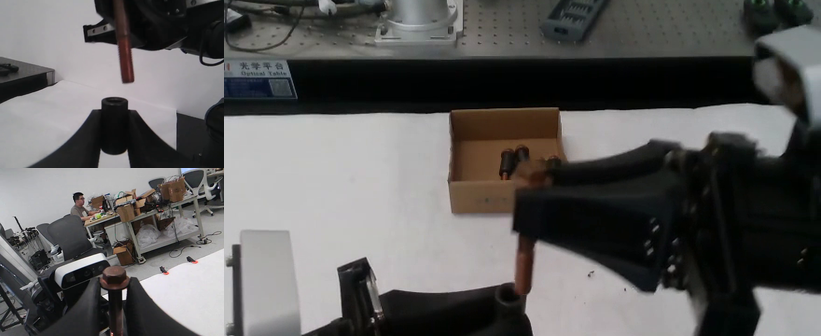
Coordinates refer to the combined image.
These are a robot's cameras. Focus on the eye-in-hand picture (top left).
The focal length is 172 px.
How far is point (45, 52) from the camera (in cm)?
90.7
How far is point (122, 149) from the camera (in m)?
0.109
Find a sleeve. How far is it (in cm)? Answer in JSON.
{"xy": [114, 126], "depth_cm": 10.6}
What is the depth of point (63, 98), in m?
0.716
